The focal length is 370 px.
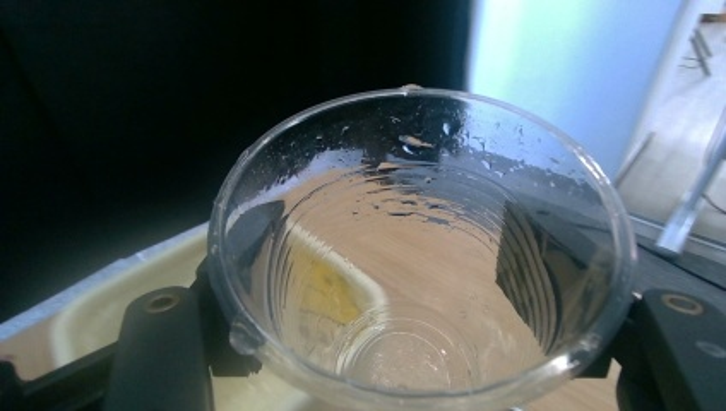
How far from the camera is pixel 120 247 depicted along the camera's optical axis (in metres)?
1.078

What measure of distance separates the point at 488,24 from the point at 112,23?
1.419 metres

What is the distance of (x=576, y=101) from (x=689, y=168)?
80.2cm

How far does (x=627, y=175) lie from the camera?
179.3cm

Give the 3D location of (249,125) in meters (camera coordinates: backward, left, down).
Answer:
(-1.294, 0.394, -0.276)

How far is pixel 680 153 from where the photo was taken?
1.960 metres

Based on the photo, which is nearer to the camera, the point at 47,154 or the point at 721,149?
the point at 47,154

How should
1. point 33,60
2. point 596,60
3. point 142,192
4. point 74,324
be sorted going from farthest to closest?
point 596,60 > point 142,192 > point 33,60 > point 74,324

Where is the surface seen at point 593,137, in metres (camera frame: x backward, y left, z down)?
(-1.588, -0.992, -0.289)

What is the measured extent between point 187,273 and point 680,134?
2751mm

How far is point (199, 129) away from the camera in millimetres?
1154

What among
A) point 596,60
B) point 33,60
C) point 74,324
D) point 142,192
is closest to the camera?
point 74,324

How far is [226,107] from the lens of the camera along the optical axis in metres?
1.203

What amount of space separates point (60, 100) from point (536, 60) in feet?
5.455

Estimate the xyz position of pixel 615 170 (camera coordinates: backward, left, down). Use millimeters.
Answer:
(-1599, -1095, -150)

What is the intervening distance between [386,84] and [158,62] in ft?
3.233

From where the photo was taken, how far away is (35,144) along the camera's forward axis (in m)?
0.858

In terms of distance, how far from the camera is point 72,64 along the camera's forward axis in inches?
34.13

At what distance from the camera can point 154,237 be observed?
1150 mm

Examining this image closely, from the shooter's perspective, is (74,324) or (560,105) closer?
(74,324)

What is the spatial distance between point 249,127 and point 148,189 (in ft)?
1.264

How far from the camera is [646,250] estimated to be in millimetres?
1377

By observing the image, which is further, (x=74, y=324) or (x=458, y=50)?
(x=458, y=50)
